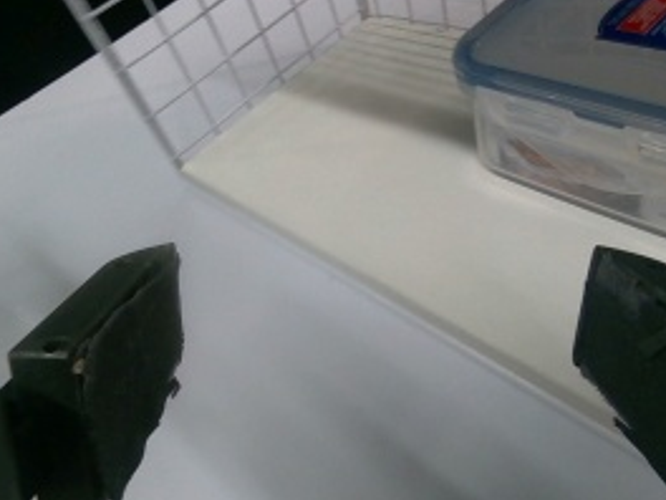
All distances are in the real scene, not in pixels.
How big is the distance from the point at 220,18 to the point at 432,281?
1.122ft

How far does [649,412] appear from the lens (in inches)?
3.14

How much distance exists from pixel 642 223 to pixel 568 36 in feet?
0.216

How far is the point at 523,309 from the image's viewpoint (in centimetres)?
17.7

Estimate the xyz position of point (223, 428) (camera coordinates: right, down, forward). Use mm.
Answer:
(-39, 63, 193)

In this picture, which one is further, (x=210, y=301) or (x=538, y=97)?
(x=210, y=301)

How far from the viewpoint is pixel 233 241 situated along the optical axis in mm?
259

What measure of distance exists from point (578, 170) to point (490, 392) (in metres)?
0.078

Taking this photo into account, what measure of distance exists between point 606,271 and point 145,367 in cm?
7.2

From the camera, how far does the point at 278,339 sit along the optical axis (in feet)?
0.698

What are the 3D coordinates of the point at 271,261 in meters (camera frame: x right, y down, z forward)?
(-0.027, 0.005, 0.243)

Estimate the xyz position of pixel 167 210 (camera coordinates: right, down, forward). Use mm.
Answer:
(-87, -21, 289)

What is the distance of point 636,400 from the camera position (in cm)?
8.2

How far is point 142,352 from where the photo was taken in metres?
0.076

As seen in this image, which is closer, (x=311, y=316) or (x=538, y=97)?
(x=538, y=97)

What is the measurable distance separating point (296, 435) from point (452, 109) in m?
0.161

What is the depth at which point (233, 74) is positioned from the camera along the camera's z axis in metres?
0.369

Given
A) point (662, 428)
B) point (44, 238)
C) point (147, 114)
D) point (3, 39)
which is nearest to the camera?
point (662, 428)

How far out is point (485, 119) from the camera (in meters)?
0.193

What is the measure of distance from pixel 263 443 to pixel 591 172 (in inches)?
5.53

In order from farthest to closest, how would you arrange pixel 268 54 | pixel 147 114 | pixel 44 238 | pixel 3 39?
pixel 3 39 → pixel 268 54 → pixel 44 238 → pixel 147 114

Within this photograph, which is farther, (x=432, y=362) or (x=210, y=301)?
(x=210, y=301)

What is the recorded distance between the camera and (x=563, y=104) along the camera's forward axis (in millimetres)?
165
